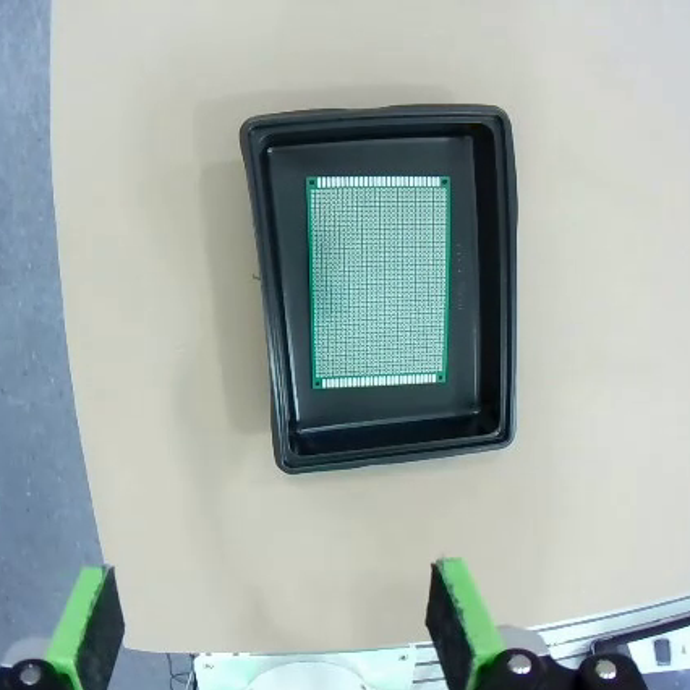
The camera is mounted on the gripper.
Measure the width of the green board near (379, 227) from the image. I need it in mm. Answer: Around 78 mm, I'd say.
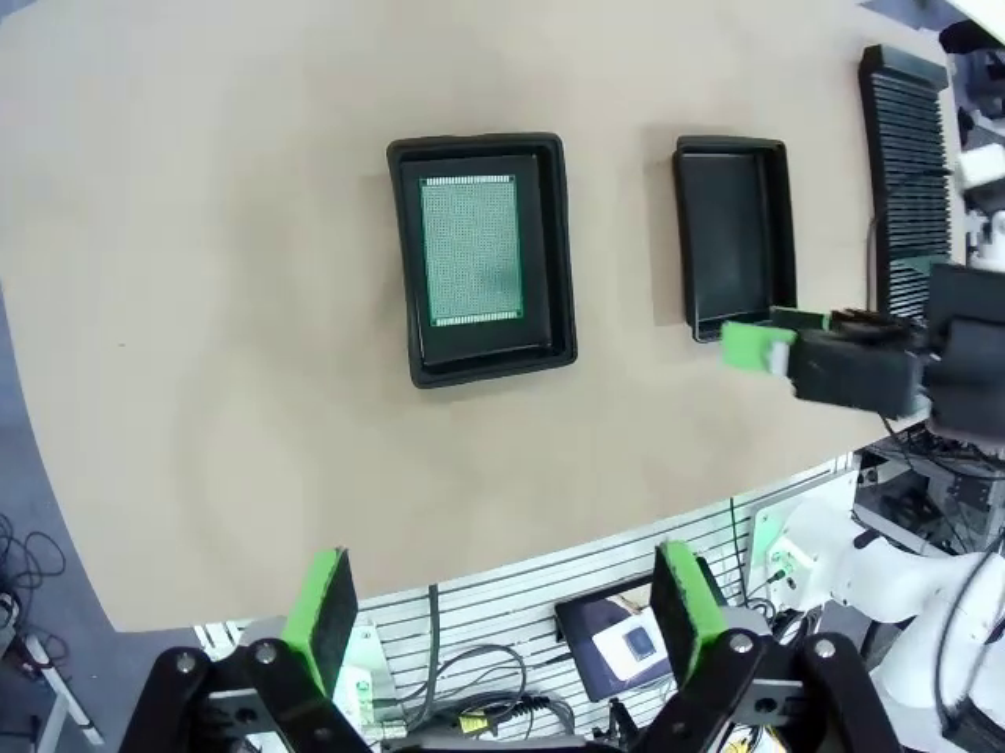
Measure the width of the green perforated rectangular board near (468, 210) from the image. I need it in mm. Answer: Around 78 mm, I'd say.
